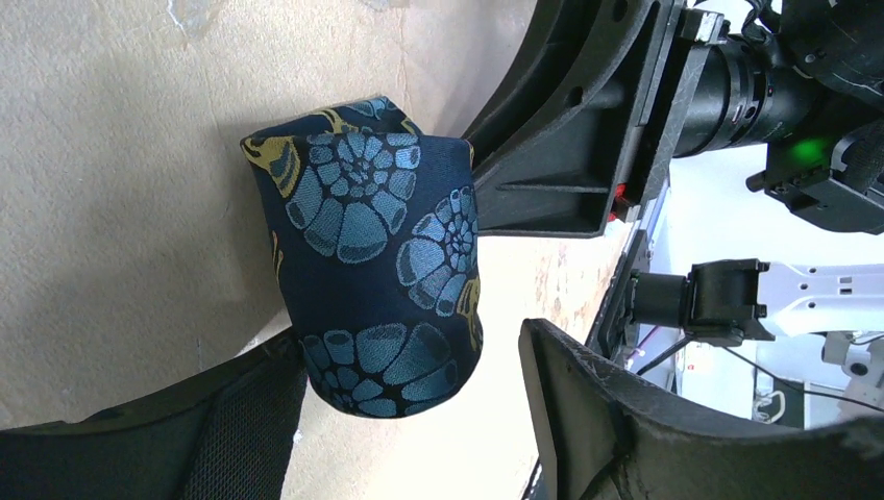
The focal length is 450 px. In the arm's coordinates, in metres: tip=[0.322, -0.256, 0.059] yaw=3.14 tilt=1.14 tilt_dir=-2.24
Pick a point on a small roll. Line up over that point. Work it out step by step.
Small roll: pixel (366, 181)
Going straight down, the gripper lands at: (425, 330)
Gap right in the image ≈ -0.041 m
Gap up in the image ≈ 0.044 m
Image right, in the arm's axes = (cos(yaw), sin(yaw)) = (cos(3.14), sin(3.14)) = (-1.000, 0.002)
Image up, in the arm's axes = (-sin(yaw), cos(yaw)) = (-0.002, -1.000)
Move = gap right × image right + gap up × image up = -0.041 × (-1.000, 0.002) + 0.044 × (-0.002, -1.000) = (0.041, -0.044) m
Goal = tip + move = (0.322, -0.256) + (0.041, -0.044) = (0.363, -0.300) m
Length of the move = √(0.041² + (-0.044)²) = 0.060 m
Already lined up (within 0.02 m)? 0.060 ≥ 0.02, so no
